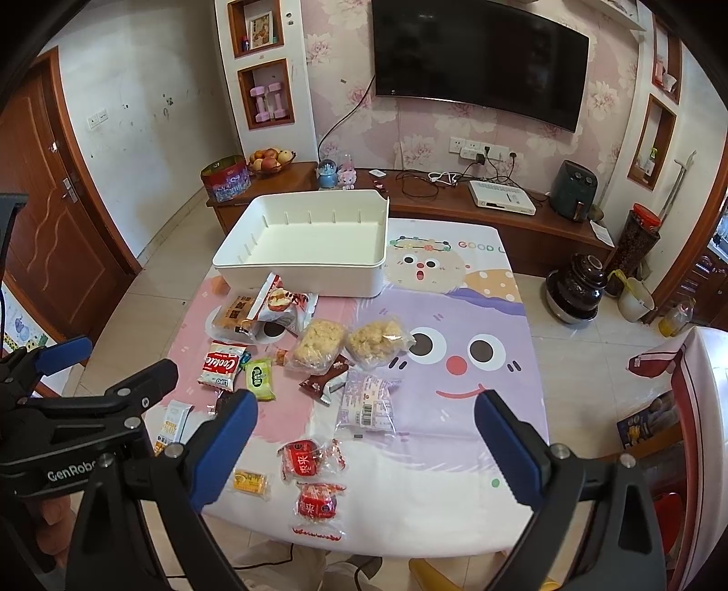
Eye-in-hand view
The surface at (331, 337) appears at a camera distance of 40.1cm.
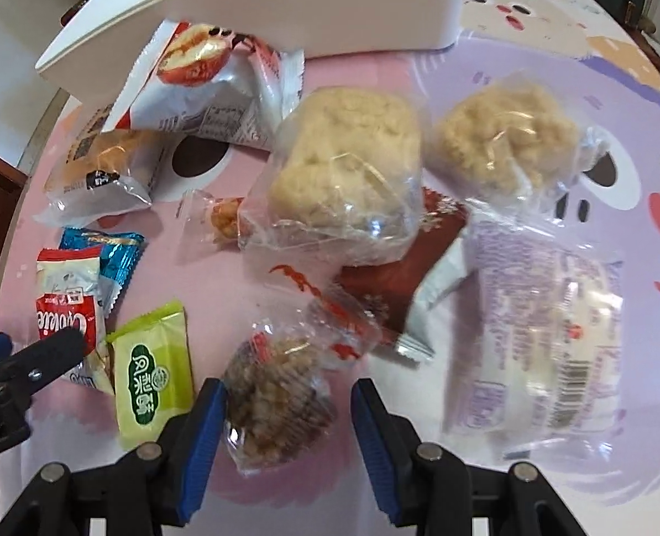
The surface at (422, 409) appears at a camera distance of 12.6cm.
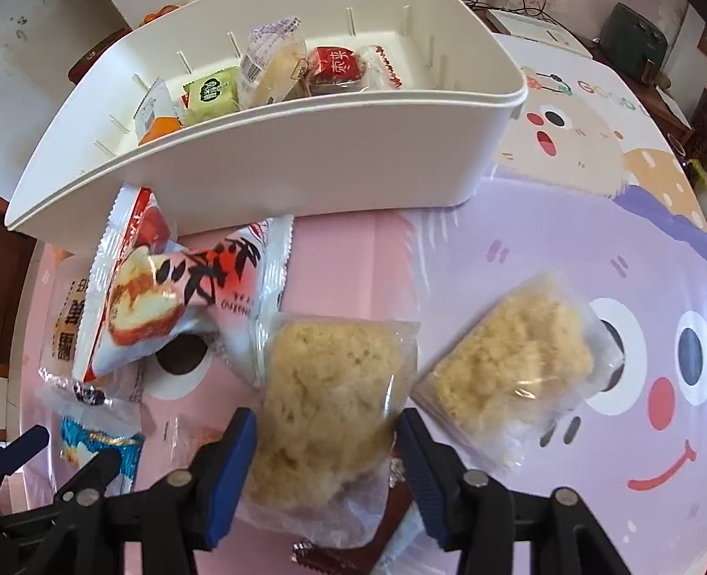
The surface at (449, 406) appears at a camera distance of 12.1cm.
